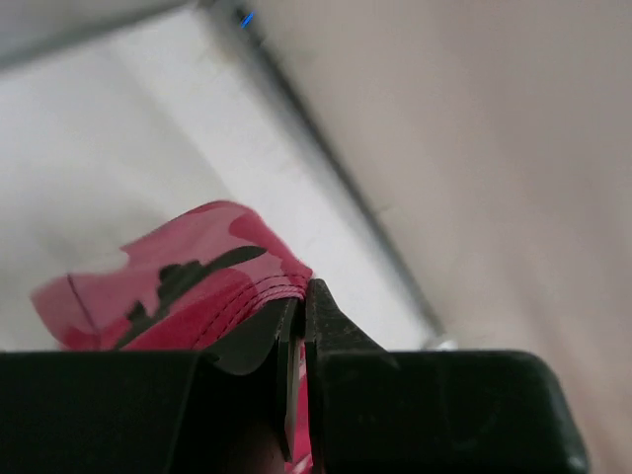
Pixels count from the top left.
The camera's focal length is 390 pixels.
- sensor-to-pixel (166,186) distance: 38.3 cm
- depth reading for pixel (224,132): 44.1 cm
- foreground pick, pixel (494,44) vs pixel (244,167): pixel (494,44)
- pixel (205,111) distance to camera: 43.0 cm
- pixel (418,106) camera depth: 44.1 cm
